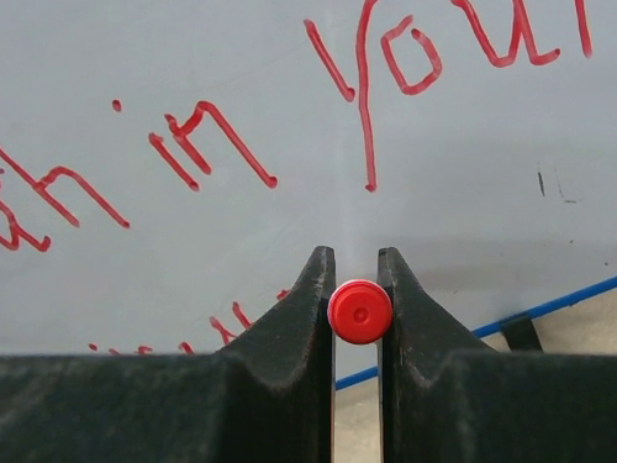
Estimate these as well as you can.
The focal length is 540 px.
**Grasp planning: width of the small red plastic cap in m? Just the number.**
0.011

